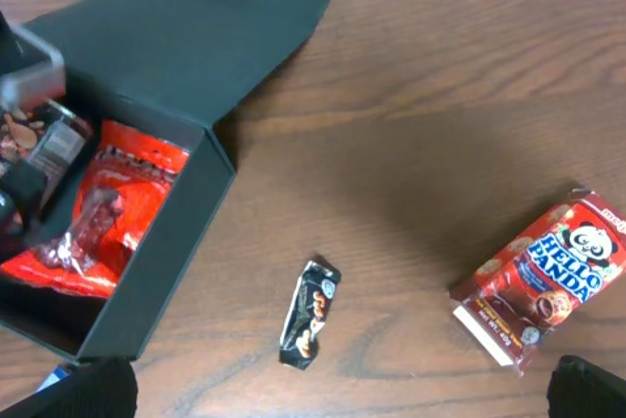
(1) What is the vertical displacement of the black box at column 168, row 59 from the gripper axis in the gripper frame in centimetres? Reply in plain English.
Solution: About 5.8 cm up.
(2) my fingertips and the dark wrapper at column 320, row 279, less than 16 cm apart?
Solution: nope
(3) need to line the fingers up with the black box at column 168, row 59, which way, left or right? Reply in plain English.
Solution: The answer is left.
